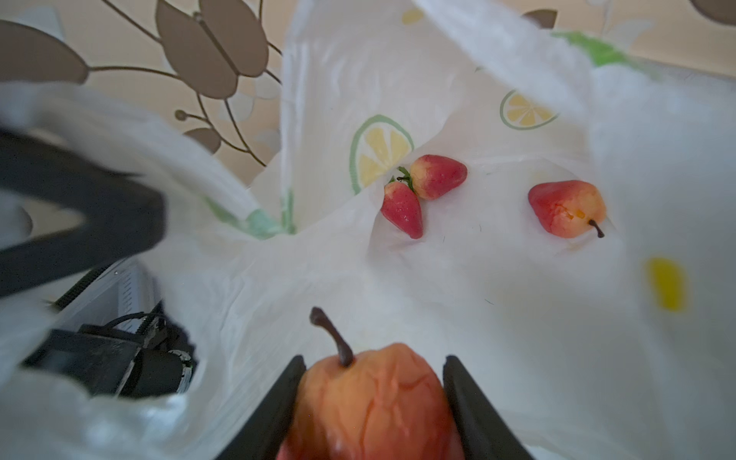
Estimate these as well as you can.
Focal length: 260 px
From the camera, how far is the spot at pixel (x=444, y=354)?
Answer: 260 millimetres
Which is closer to where the photo was taken from, the red pear @ (x=567, y=209) or the spot at pixel (x=98, y=164)?
Answer: the spot at pixel (x=98, y=164)
Give the depth of the spot at pixel (x=633, y=353) relative to the camera.
Answer: 218 millimetres
So how far away from us is the plastic bag @ (x=438, y=279) in this picture?
Answer: 298 millimetres
Estimate depth: the spot at pixel (x=665, y=435).
Answer: 191 millimetres
How far away does the spot at pixel (x=604, y=230) sit from the point where this was shot?
Answer: 271 millimetres
the camera and the spot at pixel (x=537, y=188) less than 500 millimetres apart? (Y/N)
Answer: Y
Tell me how far into the scene the spot at pixel (x=505, y=235) sits, measured from the camera.
Answer: 300 millimetres
